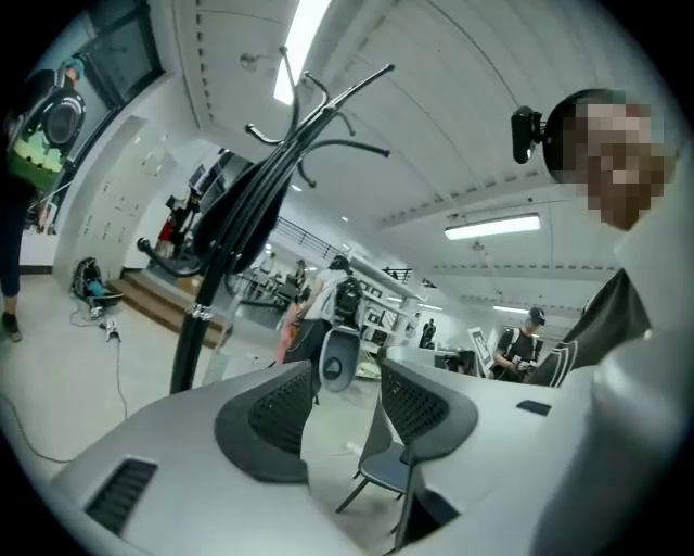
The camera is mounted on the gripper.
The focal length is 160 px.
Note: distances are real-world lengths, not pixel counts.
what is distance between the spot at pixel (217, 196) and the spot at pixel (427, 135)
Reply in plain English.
Best guess: 5.52 m.
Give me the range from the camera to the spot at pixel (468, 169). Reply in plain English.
I'd estimate 1.50 m.
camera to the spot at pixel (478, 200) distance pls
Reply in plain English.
The spot at pixel (478, 200) sits about 1.67 m away.
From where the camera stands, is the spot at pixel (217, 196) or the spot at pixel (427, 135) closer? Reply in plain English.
The spot at pixel (427, 135) is closer.
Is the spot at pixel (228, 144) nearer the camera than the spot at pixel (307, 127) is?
No
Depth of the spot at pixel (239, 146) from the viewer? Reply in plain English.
I'd say 2.10 m.
